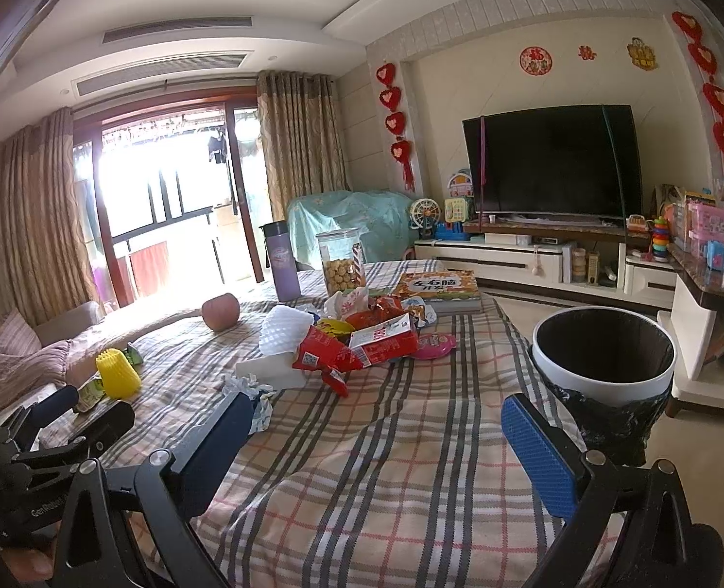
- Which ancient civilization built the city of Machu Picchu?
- Machu Picchu was built by the Inca.
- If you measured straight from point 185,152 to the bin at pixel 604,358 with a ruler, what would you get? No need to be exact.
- 4.2 m
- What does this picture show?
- It shows a living room with a plaid-covered surface holding snacks and other items in front of two gripper jaws, with furniture and a bright glass door behind.
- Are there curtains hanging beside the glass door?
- Yes, there are.
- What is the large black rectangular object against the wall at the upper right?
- It is a flat-screen television.
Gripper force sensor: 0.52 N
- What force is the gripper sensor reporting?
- The gripper force sensor reads 0.52 N.
